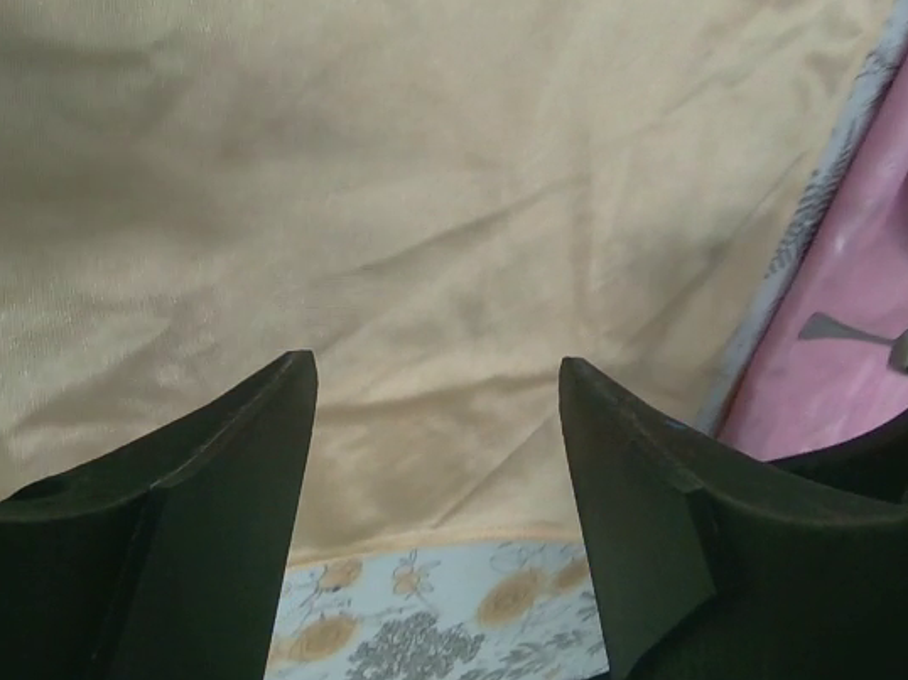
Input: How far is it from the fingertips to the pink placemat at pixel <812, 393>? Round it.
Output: around 32 centimetres
